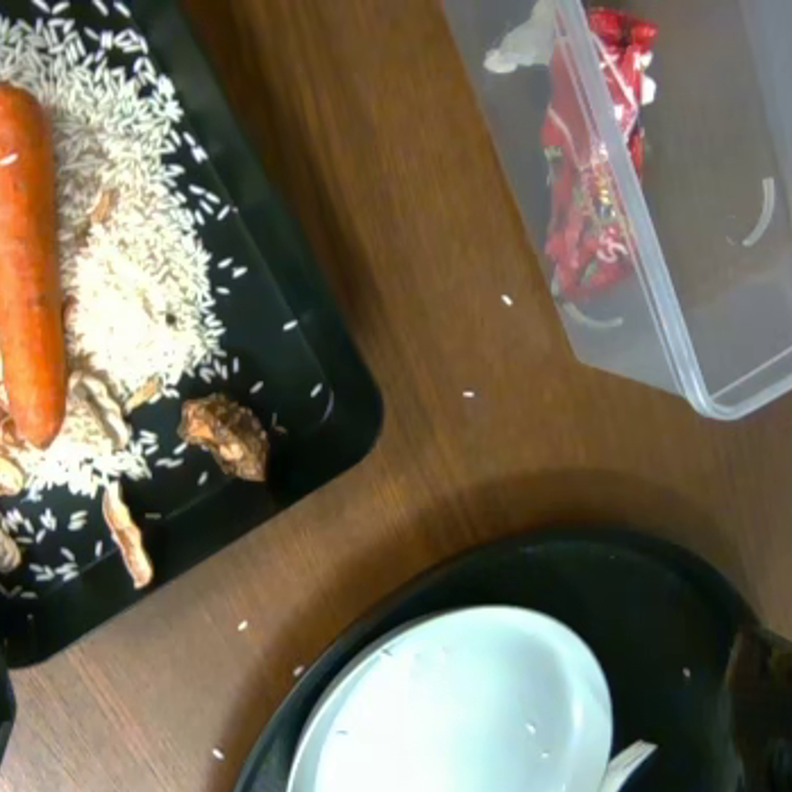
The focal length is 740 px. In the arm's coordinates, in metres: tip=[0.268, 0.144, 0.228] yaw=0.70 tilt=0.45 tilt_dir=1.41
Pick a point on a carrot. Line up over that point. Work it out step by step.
Carrot: at (1, 123)
Going straight down, the gripper lands at: (181, 401)
Offset right in the picture ≈ -0.059 m
Offset up in the picture ≈ 0.104 m
Picture right, in the arm's axes = (cos(yaw), sin(yaw)) = (cos(0.70), sin(0.70)) = (0.765, 0.644)
Picture up, in the arm's axes = (-sin(yaw), cos(yaw)) = (-0.644, 0.765)
Move = offset right × picture right + offset up × picture up = -0.059 × (0.765, 0.644) + 0.104 × (-0.644, 0.765) = (-0.112, 0.042) m
Target = tip + move = (0.268, 0.144) + (-0.112, 0.042) = (0.156, 0.186) m
Length of the move = √((-0.112)² + 0.042²) = 0.120 m
Lined up before the move (within 0.02 m)? 0.120 ≥ 0.02, so no
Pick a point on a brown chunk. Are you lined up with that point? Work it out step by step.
Brown chunk: at (223, 430)
Going straight down, the gripper lands at: (181, 401)
Offset right in the picture ≈ 0.015 m
Offset up in the picture ≈ -0.010 m
Picture right, in the arm's axes = (cos(yaw), sin(yaw)) = (cos(0.70), sin(0.70)) = (0.765, 0.644)
Picture up, in the arm's axes = (-sin(yaw), cos(yaw)) = (-0.644, 0.765)
Move = offset right × picture right + offset up × picture up = 0.015 × (0.765, 0.644) + (-0.010) × (-0.644, 0.765) = (0.018, 0.002) m
Target = tip + move = (0.268, 0.144) + (0.018, 0.002) = (0.286, 0.146) m
Length of the move = √(0.018² + 0.002²) = 0.018 m
Lined up (within 0.02 m)? 0.018 < 0.02, so yes
